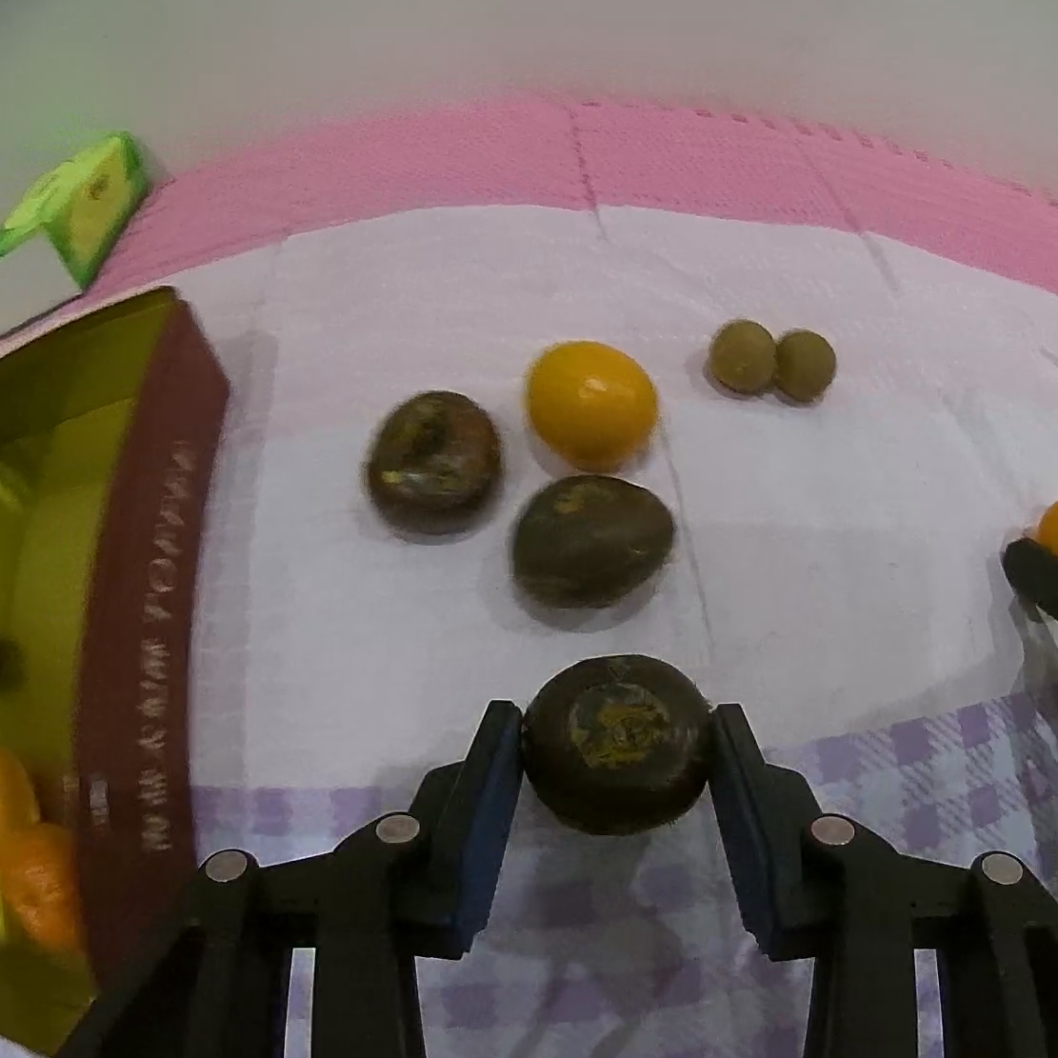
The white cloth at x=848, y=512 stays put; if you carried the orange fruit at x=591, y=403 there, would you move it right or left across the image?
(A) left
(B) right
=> B
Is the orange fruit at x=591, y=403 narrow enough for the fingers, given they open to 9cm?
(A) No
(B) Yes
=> B
